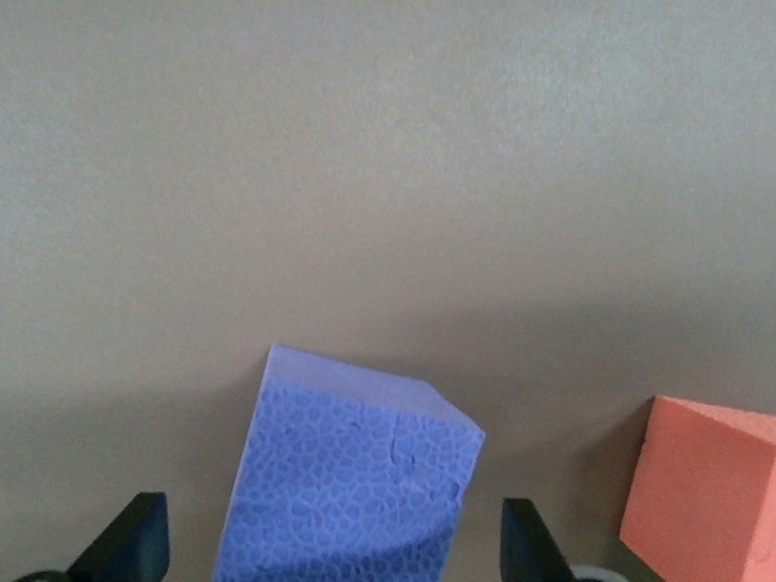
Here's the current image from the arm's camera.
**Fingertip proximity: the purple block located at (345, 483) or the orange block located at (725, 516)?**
Closest is the purple block.

